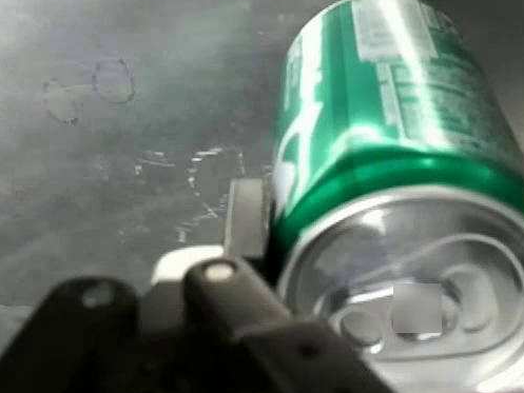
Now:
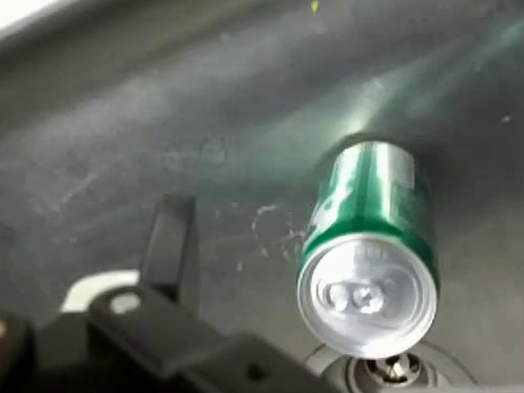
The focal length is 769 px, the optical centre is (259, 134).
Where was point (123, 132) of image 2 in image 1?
out of view
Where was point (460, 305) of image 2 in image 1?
hidden
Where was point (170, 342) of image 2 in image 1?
on the gripper
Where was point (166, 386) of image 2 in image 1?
on the gripper
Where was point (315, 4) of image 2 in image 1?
out of view
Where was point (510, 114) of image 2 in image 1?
out of view
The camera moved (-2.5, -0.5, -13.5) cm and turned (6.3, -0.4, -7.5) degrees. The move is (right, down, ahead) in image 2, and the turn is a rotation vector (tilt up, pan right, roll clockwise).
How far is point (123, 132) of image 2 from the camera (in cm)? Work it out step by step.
In image 1: out of view, so can't triangulate
Estimated depth ≈ 41.5 cm
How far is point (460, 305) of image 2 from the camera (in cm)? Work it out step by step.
In image 1: hidden, so can't triangulate
Estimated depth ≈ 41.4 cm
